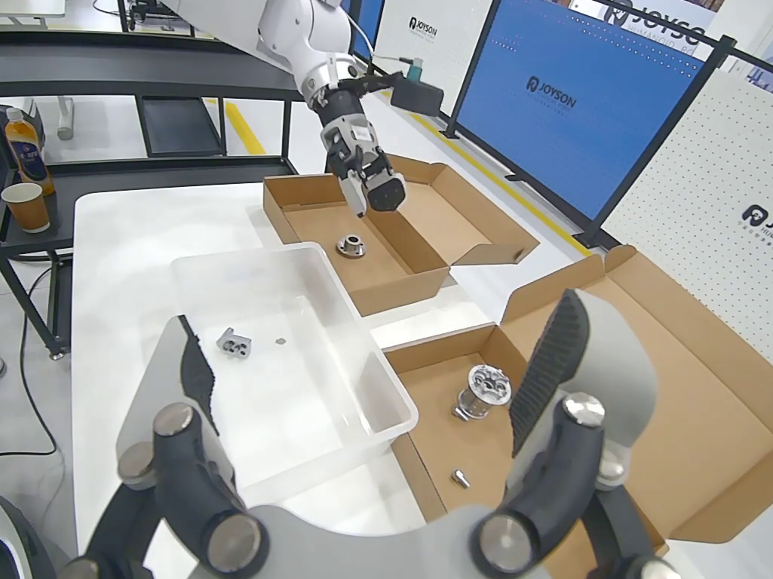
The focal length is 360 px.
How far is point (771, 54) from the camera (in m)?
3.200
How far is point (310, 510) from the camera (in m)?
0.360
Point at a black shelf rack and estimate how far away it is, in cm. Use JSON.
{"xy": [105, 53], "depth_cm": 72.7}
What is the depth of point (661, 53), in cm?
158.9
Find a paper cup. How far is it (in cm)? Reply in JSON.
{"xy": [22, 205], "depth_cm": 74.1}
